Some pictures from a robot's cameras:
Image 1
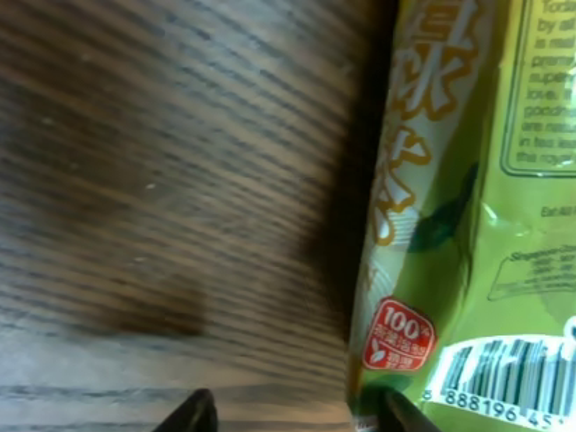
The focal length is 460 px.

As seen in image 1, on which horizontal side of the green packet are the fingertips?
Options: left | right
left
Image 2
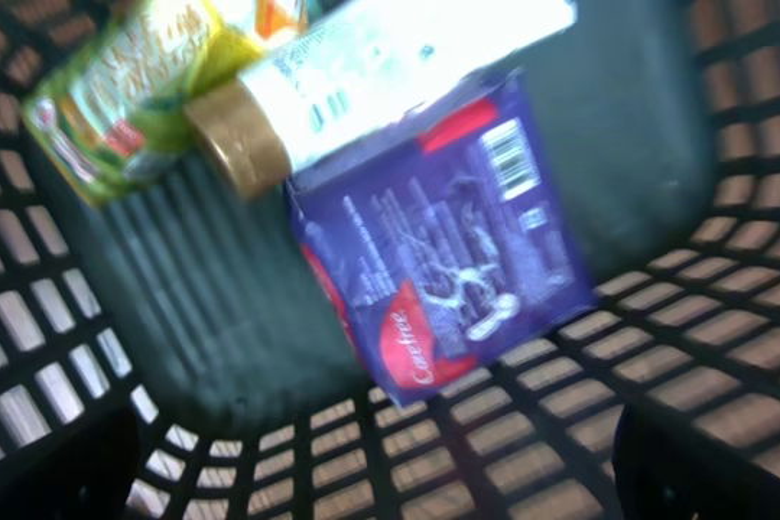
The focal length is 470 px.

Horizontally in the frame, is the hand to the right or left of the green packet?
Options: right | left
right
